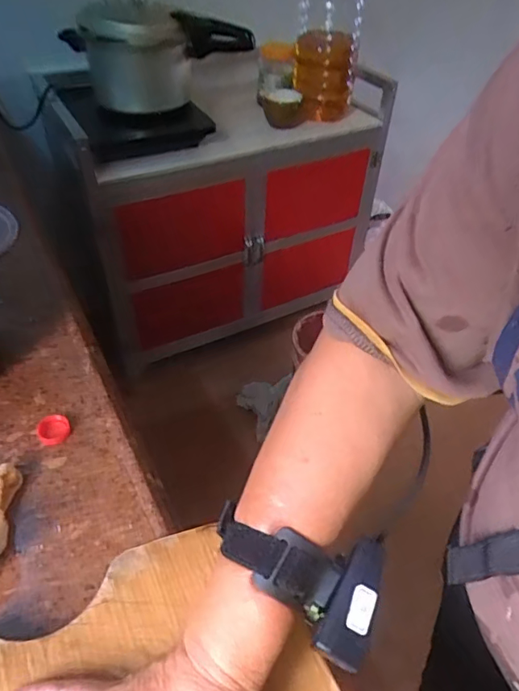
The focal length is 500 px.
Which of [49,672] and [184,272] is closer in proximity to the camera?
[49,672]

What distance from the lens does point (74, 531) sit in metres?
0.41

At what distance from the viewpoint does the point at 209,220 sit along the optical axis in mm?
1164

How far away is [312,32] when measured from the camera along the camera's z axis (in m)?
1.18

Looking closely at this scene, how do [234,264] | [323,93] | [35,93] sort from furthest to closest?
[234,264] → [323,93] → [35,93]

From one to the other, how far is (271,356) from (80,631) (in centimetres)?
121.7

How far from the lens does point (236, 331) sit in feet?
4.72

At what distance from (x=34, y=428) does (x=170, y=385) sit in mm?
953

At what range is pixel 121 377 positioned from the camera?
1335 mm

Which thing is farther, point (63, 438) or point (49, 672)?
point (63, 438)

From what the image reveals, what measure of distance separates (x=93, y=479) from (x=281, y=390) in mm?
1011

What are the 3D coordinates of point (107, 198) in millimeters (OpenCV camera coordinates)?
(-302, -292, 999)

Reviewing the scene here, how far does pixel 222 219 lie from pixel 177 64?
32.9 centimetres

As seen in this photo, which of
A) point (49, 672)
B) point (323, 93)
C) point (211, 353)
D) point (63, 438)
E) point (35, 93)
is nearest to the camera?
point (49, 672)

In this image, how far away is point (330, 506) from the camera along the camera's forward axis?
0.946 ft

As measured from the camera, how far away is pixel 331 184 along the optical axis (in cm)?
126.5

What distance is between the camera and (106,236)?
3.539 ft

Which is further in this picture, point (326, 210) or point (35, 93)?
point (326, 210)

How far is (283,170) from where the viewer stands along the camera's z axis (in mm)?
1132

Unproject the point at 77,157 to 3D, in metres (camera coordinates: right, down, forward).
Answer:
(-0.330, -0.341, 0.912)

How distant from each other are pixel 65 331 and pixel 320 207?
0.89 metres

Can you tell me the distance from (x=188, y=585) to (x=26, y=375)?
287mm

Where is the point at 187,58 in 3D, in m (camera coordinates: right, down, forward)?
(-0.145, -0.578, 1.011)
